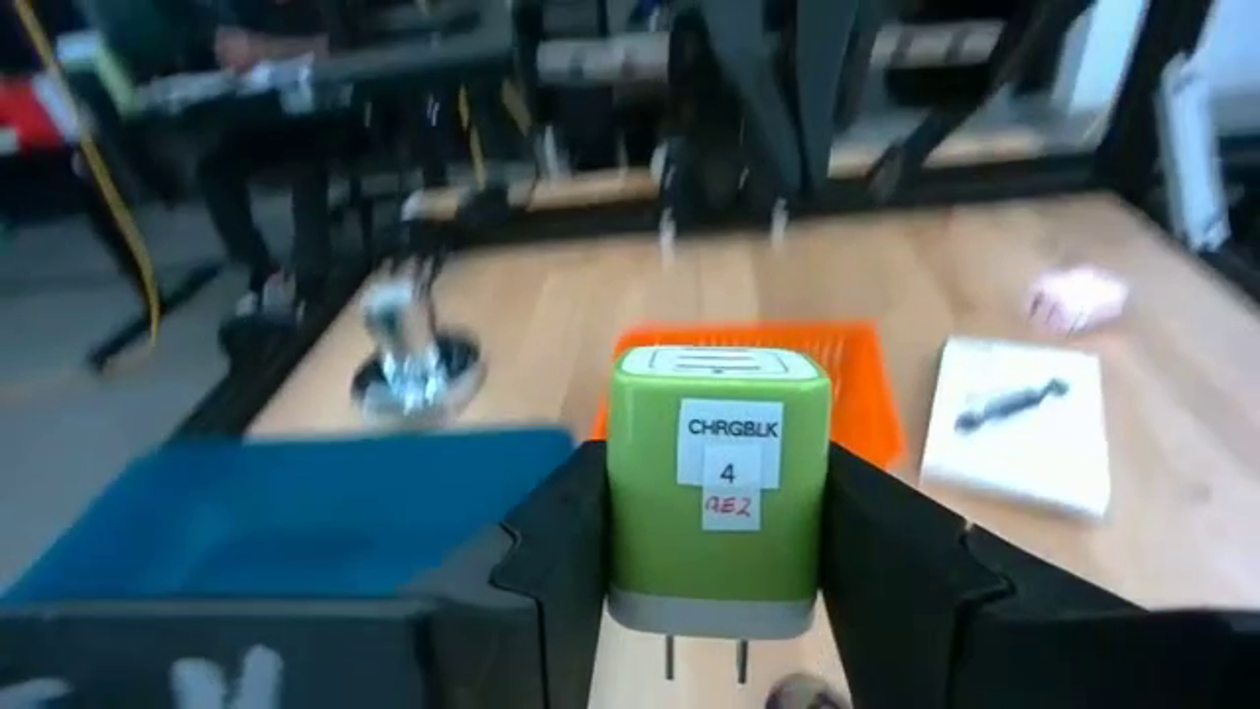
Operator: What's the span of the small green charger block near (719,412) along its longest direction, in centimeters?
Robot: 4.3 cm.
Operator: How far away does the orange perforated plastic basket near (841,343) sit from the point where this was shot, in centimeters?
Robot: 38.2 cm.
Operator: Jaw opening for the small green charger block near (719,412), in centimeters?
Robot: 3.0 cm.
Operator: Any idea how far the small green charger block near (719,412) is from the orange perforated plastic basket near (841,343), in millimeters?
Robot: 314 mm.
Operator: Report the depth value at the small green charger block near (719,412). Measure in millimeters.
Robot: 89 mm.
